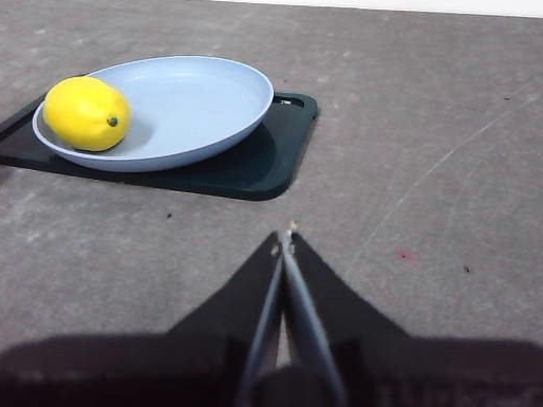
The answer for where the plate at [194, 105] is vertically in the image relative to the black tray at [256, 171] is up.
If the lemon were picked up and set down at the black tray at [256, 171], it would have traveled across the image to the right.
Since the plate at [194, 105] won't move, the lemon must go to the right in the image to meet it.
